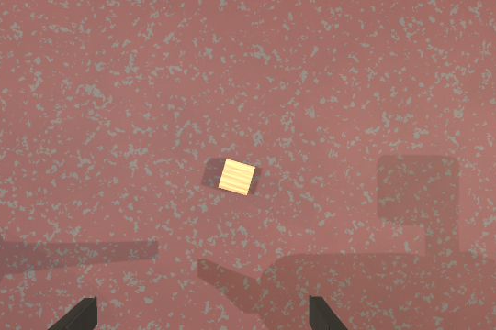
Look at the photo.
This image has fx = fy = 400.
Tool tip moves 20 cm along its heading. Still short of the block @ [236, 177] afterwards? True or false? False
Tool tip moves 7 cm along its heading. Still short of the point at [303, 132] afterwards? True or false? True
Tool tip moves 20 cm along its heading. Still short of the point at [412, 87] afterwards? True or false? False
